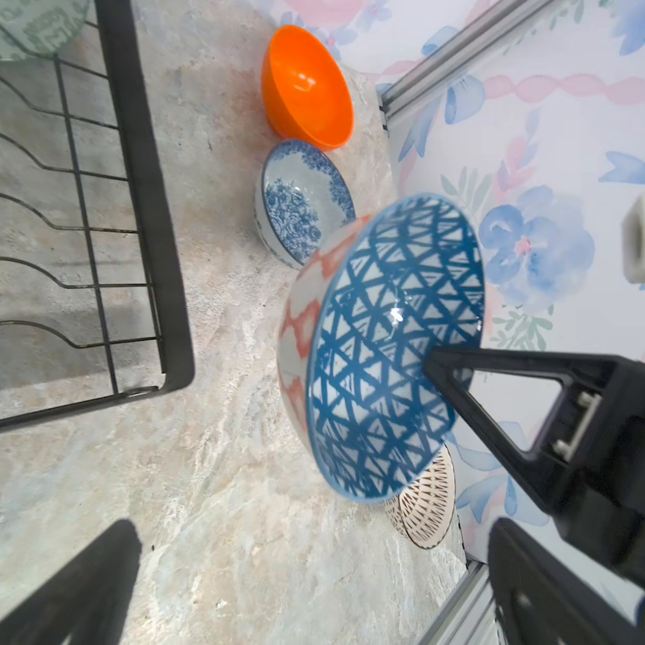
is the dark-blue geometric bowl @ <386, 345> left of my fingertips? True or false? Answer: False.
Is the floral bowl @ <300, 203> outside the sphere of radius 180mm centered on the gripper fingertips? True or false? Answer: True.
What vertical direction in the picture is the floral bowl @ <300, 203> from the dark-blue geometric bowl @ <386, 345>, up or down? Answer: Up.
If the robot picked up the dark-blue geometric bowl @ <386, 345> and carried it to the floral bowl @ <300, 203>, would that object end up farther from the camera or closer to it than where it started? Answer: Farther.
